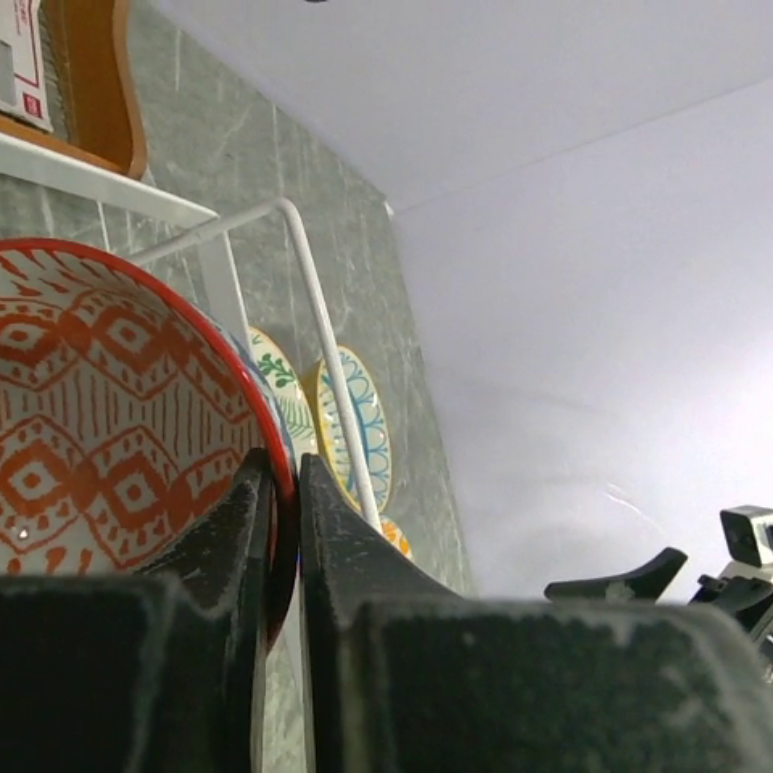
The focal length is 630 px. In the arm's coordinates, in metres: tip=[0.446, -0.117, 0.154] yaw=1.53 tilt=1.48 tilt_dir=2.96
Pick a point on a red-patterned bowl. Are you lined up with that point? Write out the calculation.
Red-patterned bowl: pixel (21, 419)
Spot straight below the gripper: (121, 511)
Gap right in the picture ≈ -0.028 m
Gap up in the picture ≈ 0.021 m
Picture right, in the arm's axes = (cos(yaw), sin(yaw)) = (cos(1.53), sin(1.53)) = (0.041, 0.999)
Picture up, in the arm's axes = (-sin(yaw), cos(yaw)) = (-0.999, 0.041)
Move = gap right × picture right + gap up × picture up = -0.028 × (0.041, 0.999) + 0.021 × (-0.999, 0.041) = (-0.022, -0.027) m
Target = tip + move = (0.446, -0.117) + (-0.022, -0.027) = (0.424, -0.144) m
Length of the move = √((-0.022)² + (-0.027)²) = 0.035 m
Lined up (within 0.02 m)? 0.035 ≥ 0.02, so no
